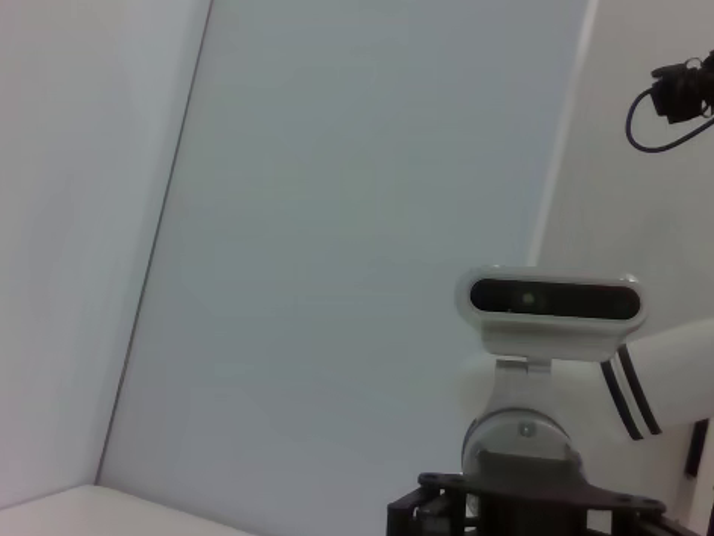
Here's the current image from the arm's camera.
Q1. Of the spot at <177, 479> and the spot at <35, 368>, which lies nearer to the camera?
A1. The spot at <35, 368> is in front.

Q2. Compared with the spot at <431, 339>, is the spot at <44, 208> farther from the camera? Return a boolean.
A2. False

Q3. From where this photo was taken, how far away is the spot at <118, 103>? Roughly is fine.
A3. Around 84 cm.

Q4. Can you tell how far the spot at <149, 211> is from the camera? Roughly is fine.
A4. Its depth is about 96 cm.

